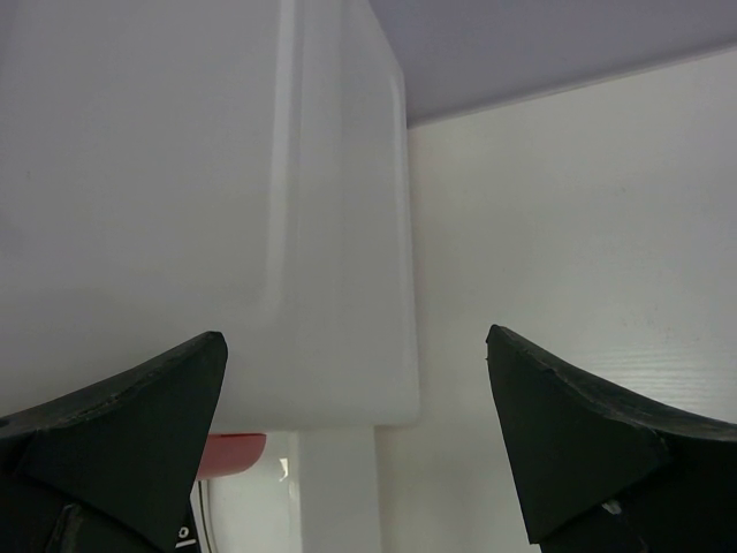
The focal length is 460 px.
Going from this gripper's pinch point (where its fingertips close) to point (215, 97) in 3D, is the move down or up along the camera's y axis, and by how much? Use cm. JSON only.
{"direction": "up", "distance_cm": 9.9}

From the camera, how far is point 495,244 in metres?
0.504

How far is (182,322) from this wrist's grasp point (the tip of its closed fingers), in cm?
6.3

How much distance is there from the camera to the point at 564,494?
90 millimetres

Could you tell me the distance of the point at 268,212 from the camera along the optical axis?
0.221 metres

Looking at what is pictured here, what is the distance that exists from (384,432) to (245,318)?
0.339 meters

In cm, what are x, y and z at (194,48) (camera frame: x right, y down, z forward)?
(-7.4, -9.7, 18.9)

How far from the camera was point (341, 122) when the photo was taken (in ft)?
1.063

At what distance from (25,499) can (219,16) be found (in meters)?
0.211

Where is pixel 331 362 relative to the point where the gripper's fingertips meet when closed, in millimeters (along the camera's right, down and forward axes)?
(-18, 28, 112)

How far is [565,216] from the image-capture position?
1.583 ft

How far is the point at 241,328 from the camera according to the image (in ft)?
0.623

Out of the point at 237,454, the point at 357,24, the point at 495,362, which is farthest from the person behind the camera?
the point at 357,24

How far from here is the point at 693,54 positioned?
474 millimetres

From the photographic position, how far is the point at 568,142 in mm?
503

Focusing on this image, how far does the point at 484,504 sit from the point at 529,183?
0.338 meters

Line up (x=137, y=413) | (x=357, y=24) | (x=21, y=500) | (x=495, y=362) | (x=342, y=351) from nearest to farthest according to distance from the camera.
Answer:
(x=21, y=500)
(x=137, y=413)
(x=495, y=362)
(x=342, y=351)
(x=357, y=24)

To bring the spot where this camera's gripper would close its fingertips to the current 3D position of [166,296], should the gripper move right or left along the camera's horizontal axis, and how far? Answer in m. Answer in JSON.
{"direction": "left", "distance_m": 0.065}

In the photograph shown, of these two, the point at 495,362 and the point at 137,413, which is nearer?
the point at 137,413

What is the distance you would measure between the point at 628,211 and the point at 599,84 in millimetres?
156

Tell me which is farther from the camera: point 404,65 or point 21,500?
point 404,65

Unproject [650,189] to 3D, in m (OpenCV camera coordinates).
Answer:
(0.283, -0.092, 0.457)

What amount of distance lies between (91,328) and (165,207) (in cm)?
5.1

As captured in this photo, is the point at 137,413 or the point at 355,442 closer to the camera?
the point at 137,413

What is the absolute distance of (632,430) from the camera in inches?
2.62

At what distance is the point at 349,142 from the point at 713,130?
37.7 cm

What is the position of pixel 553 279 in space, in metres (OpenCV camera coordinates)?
(0.189, 0.000, 0.470)
